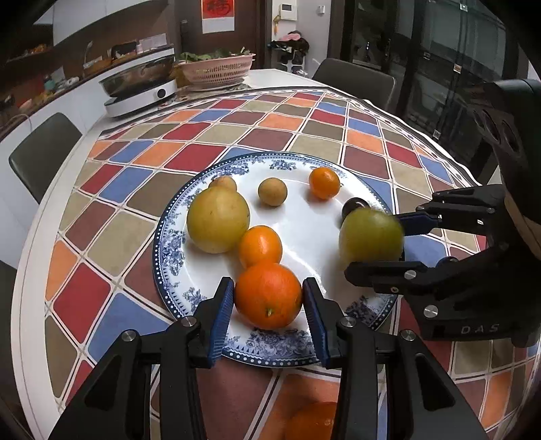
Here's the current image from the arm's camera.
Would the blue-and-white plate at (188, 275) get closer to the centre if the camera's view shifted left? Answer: Yes
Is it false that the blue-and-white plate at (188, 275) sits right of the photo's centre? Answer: Yes
